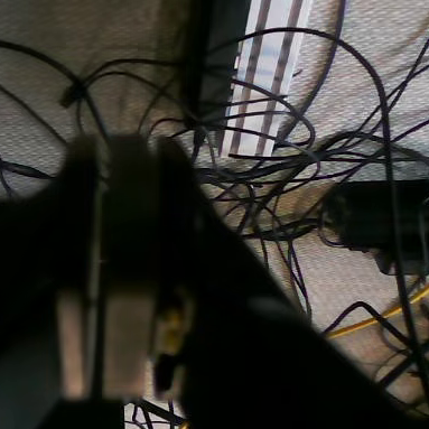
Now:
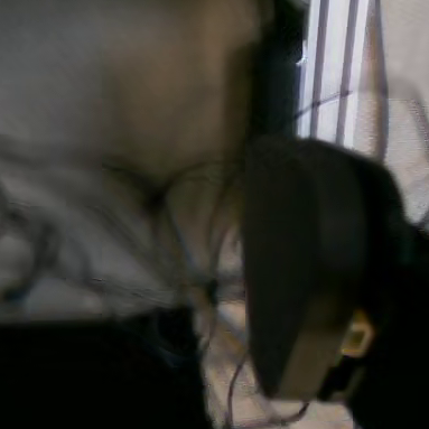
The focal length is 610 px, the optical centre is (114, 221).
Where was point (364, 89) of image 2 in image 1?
out of view
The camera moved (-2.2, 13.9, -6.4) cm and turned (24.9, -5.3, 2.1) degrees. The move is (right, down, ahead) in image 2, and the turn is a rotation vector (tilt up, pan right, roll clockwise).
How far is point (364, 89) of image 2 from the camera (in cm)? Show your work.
Match in image 1: out of view, so can't triangulate
Depth ≈ 53.8 cm
